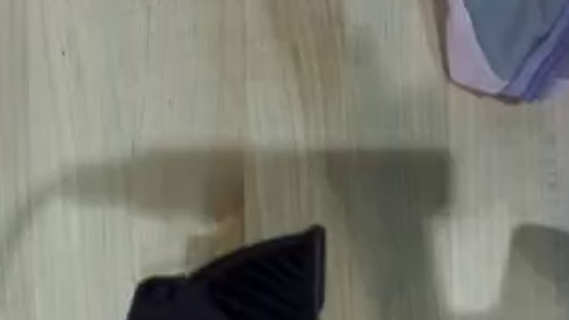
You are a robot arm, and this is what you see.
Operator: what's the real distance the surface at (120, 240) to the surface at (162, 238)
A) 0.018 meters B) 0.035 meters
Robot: A
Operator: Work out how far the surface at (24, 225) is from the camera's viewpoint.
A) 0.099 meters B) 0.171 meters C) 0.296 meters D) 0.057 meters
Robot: C
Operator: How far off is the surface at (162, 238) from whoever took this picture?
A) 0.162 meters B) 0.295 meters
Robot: B
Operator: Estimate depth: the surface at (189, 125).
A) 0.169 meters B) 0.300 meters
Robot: B
